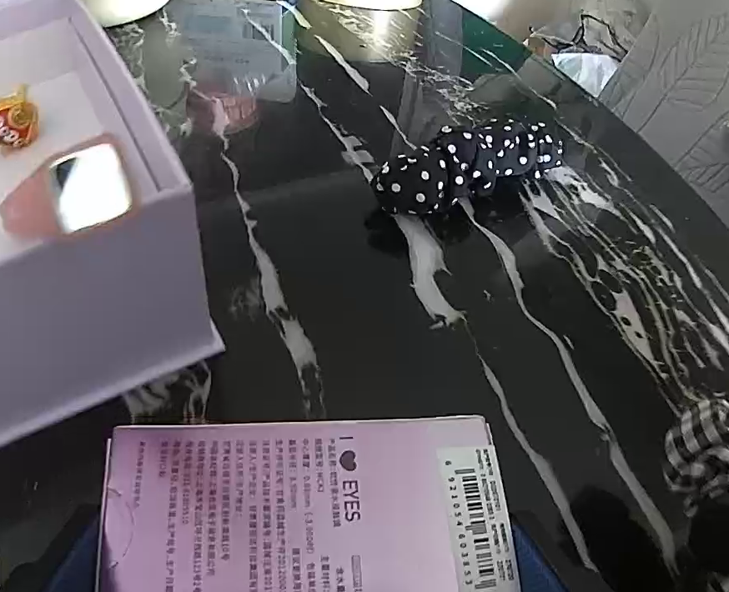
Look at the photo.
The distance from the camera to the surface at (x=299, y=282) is 16 centimeters.
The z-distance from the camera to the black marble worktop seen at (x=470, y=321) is 16 centimeters.
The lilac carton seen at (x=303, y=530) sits 10 centimeters from the camera.
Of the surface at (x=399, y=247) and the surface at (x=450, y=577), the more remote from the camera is the surface at (x=399, y=247).
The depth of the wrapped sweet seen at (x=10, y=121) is 18 centimeters.
